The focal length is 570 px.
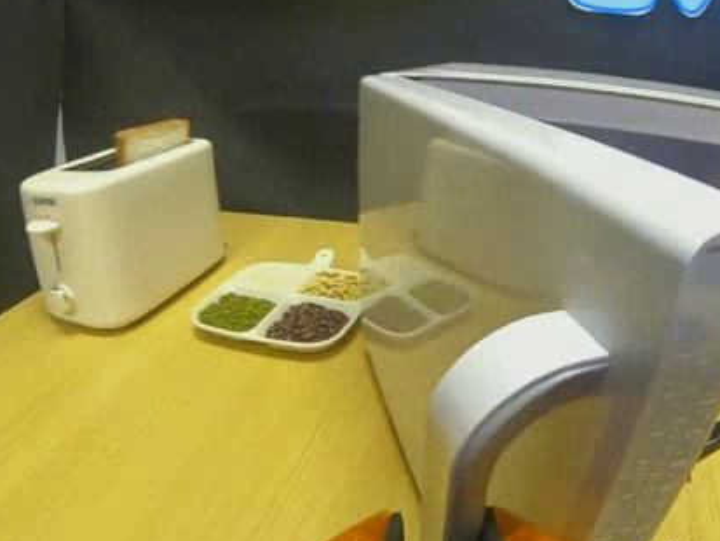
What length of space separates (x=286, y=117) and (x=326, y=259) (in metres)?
0.300

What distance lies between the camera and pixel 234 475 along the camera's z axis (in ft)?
1.084

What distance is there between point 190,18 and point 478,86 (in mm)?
642

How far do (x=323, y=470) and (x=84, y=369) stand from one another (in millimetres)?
257

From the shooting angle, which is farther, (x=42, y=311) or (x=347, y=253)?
(x=347, y=253)

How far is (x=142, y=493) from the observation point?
315 millimetres

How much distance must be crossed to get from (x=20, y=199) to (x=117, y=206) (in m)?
0.517

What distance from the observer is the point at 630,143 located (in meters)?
0.325

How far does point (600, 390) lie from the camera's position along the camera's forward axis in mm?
115

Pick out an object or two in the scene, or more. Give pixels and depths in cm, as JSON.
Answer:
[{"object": "wooden table", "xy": [77, 479], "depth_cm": 32.5}, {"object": "white divided plate", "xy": [279, 311], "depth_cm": 53.1}, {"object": "white toaster", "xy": [121, 234], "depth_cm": 48.3}, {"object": "grey curved handle", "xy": [497, 428], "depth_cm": 11.1}, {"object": "bread slice", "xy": [150, 142], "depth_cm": 52.9}]

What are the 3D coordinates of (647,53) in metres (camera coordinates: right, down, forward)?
(0.355, -0.326, 0.615)

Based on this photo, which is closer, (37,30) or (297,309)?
(297,309)

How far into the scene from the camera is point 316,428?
0.372 meters

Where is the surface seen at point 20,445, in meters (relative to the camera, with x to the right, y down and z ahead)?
(-0.262, 0.144, 0.356)

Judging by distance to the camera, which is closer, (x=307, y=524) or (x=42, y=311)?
(x=307, y=524)

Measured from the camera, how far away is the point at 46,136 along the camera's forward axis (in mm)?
860

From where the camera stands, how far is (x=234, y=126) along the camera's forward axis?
0.835m

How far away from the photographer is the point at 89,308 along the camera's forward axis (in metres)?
0.499
